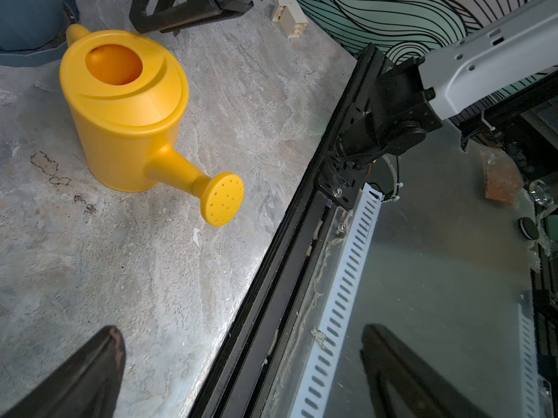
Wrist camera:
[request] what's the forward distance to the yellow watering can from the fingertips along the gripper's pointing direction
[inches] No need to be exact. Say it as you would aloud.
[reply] Five inches
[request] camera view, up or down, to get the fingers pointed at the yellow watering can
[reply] Up
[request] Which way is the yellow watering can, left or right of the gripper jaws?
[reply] Left
